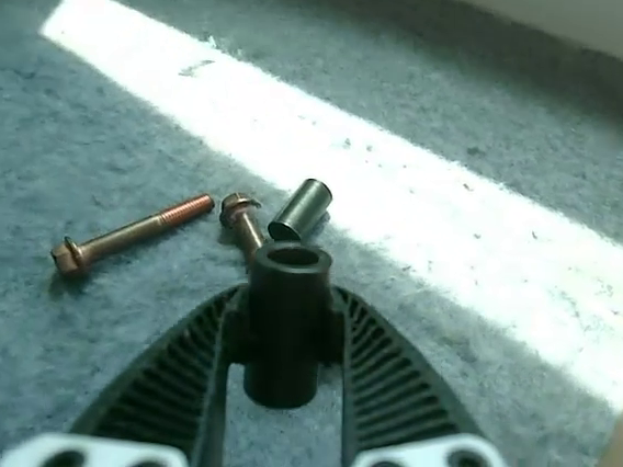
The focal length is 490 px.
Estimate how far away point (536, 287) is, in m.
0.231
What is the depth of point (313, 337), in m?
0.116
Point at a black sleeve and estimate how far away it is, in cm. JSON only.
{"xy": [286, 318], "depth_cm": 11.2}
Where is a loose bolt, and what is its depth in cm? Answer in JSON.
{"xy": [131, 234], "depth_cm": 22.4}
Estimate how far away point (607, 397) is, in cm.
19.7
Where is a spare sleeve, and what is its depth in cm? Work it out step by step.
Position in the image: (303, 209)
Edges: (288, 203), (315, 224)
Size in the image = √((315 - 288)² + (224 - 203)²) = 34 px
Actual size ≈ 1.6 cm
Distance = focal length · actual size / size in the image = 490 · 1.6 / 34 = 23.1 cm
